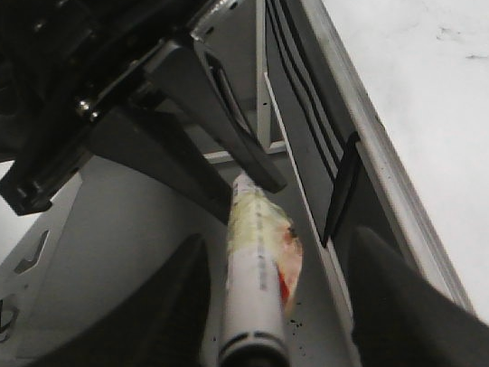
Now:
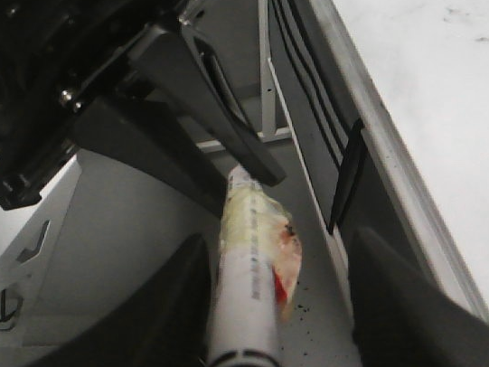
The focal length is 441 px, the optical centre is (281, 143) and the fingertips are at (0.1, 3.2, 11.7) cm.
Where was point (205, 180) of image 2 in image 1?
[211, 187]
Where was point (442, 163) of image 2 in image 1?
[434, 174]
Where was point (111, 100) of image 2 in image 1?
[126, 110]
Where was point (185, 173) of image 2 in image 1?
[193, 180]
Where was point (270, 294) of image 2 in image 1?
[276, 287]
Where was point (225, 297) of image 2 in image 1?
[235, 289]
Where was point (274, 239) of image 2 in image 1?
[278, 240]
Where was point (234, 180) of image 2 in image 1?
[239, 186]
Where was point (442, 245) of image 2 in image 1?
[433, 253]
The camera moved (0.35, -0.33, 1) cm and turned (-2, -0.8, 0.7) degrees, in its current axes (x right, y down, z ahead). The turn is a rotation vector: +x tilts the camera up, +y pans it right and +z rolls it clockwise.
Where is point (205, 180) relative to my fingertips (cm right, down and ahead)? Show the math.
In image 1: (211, 187)
Lens distortion: small
Without the rotation = (211, 187) rotated by (2, 0.8, -0.7) degrees = (218, 172)
Disparity in x = 218 - 205 = 13 px
Pixels from centre = 218 - 281 = -63 px
Depth = (focal length * move right - pixels from centre * move ahead) / disparity = (441 * 0.35 - (-63) * 1) / 13 = (154.35 - (-63)) / 13 = 217.35 / 13 = 16.7 cm
Right of the camera = (x - centre x) * depth / focal length = (205 - 281) * 16.7 / 441 = -2.9 cm
Down from the camera = (y - centre y) * depth / focal length = (180 - 143) * 16.7 / 441 = 1.4 cm
From the fingertips = (right, down, depth) - fingertips = (-2.9, 1.4, 16.7) - (0.1, 3.2, 11.7) = (-3.0, -1.8, 5.0) cm
Between the fingers? no
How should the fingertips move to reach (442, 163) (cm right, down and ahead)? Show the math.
In image 1: (434, 174)
Lens distortion: small
Without the rotation = (434, 174) rotated by (2, 0.8, -0.7) degrees = (441, 157)
Disparity in y = 157 - 163 = -6 px, too small to triangulate
Depth: about 27.2 cm
Right of the camera = (x - centre x) * depth / focal length = (442 - 281) * 27.2 / 441 = 9.9 cm
Down from the camera = (y - centre y) * depth / focal length = (163 - 143) * 27.2 / 441 = 1.2 cm
From the fingertips = (right, down, depth) - fingertips = (9.9, 1.2, 27.2) - (0.1, 3.2, 11.7) = (9.8, -2.0, 15.5) cm
Between the fingers? no
